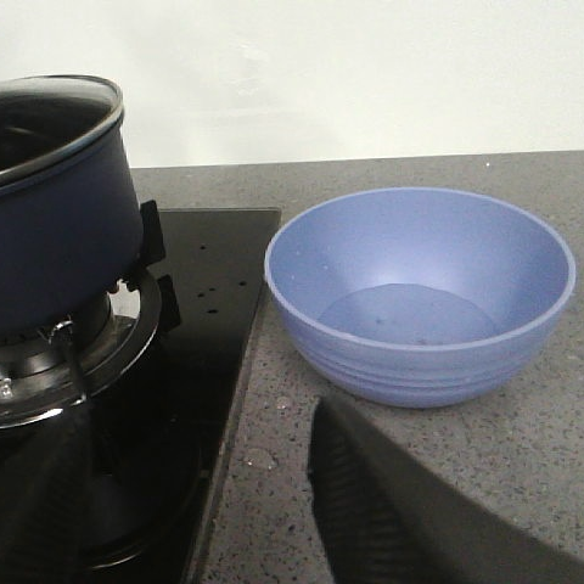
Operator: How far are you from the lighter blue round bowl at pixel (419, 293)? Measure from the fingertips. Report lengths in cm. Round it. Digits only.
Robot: 29
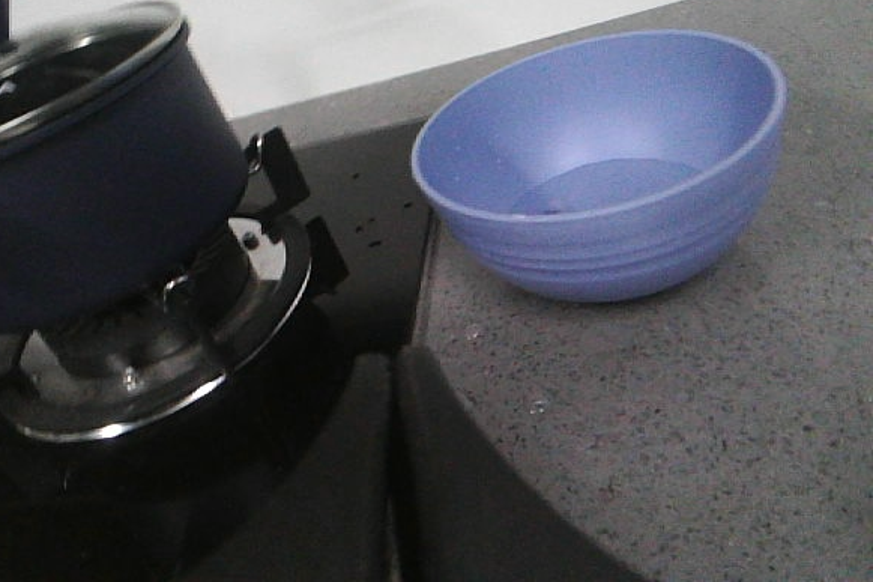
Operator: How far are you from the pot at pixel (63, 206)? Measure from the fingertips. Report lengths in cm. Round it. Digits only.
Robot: 21
